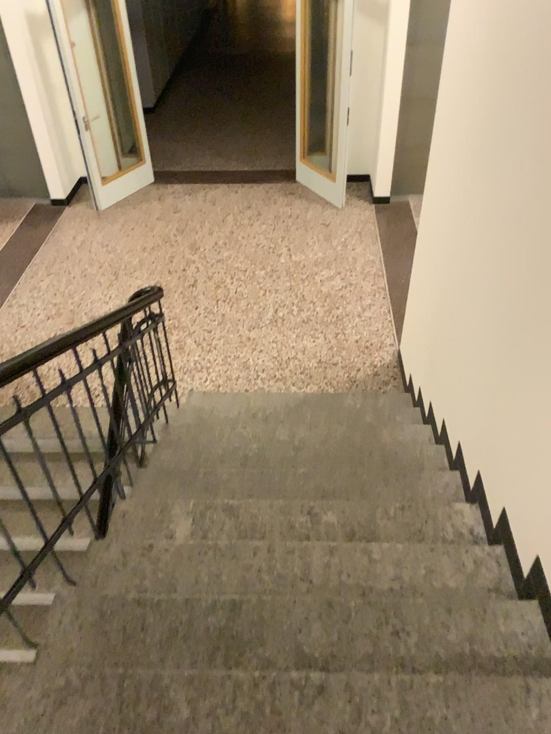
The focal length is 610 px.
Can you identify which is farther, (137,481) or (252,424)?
(252,424)

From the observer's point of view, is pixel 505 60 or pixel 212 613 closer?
pixel 212 613

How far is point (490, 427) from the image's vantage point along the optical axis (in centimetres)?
241

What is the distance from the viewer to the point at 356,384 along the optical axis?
4344 millimetres

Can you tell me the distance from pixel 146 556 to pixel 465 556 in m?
1.20

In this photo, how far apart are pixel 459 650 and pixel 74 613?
1.21 m

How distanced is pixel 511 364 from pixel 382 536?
828mm

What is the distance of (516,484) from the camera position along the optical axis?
7.11 ft

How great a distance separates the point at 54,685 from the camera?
5.44ft

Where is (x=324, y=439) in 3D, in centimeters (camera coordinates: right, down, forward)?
(28, 44, 336)

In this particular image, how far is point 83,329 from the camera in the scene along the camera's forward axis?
242 centimetres

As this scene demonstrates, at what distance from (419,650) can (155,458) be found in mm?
1722

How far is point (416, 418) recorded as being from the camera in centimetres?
370

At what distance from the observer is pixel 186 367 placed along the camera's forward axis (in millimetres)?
4562

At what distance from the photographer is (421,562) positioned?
7.31 feet

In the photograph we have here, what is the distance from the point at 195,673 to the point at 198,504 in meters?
0.99

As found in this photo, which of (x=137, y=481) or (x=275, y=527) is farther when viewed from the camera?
(x=137, y=481)

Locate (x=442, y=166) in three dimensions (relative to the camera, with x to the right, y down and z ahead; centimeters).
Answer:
(91, -105, 330)

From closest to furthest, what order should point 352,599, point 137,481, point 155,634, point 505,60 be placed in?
point 155,634
point 352,599
point 505,60
point 137,481

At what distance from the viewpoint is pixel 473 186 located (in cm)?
270

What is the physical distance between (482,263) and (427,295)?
116cm

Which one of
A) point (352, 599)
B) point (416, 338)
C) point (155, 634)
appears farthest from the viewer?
point (416, 338)

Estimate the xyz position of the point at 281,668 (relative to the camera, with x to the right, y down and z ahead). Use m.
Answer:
(0.02, 0.86, 1.69)
